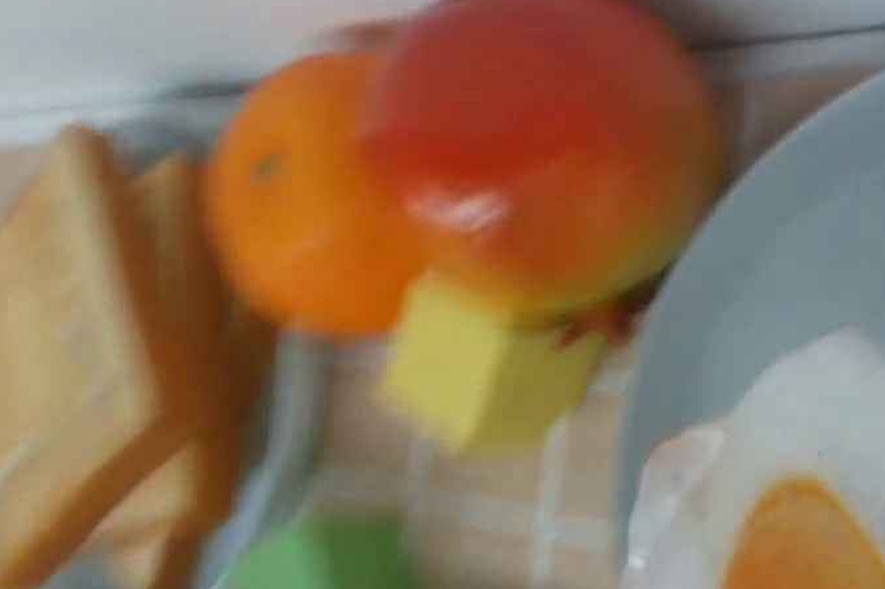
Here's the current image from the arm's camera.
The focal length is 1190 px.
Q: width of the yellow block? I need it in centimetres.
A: roughly 3.3 cm
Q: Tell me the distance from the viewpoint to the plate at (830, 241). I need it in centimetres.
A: roughly 25.5 cm
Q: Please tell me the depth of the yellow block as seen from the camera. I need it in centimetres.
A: roughly 27.4 cm
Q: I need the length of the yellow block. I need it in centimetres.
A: roughly 4.7 cm
